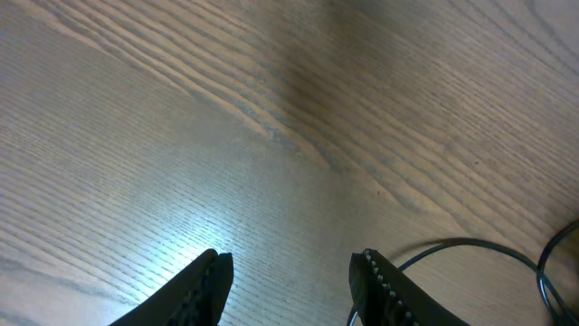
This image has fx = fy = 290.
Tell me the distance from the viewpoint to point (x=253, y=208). Estimated at 26.4 centimetres.
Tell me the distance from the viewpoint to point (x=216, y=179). Estimated at 26.0 centimetres.
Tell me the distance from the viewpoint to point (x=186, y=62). Estimated at 25.7 centimetres.
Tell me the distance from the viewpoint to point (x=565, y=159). Estimated at 29.5 centimetres.
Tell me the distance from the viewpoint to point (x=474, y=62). Estimated at 28.3 centimetres.
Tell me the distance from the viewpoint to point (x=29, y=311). Estimated at 24.6 centimetres.
